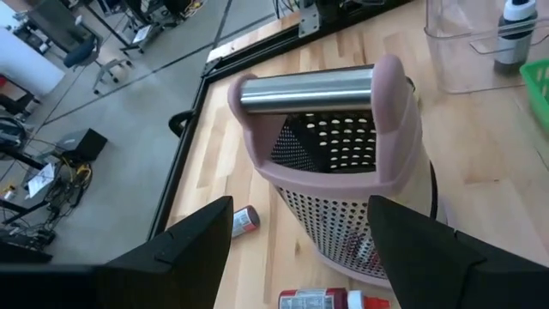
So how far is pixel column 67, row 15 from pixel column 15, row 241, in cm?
Approx. 277.5 cm
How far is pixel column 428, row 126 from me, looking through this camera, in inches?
Approx. 15.4 in
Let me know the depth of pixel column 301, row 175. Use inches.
Approx. 7.3 in
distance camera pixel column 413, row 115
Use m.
Approx. 0.158 m
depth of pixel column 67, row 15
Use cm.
Approx. 343.9 cm
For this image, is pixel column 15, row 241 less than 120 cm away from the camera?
No
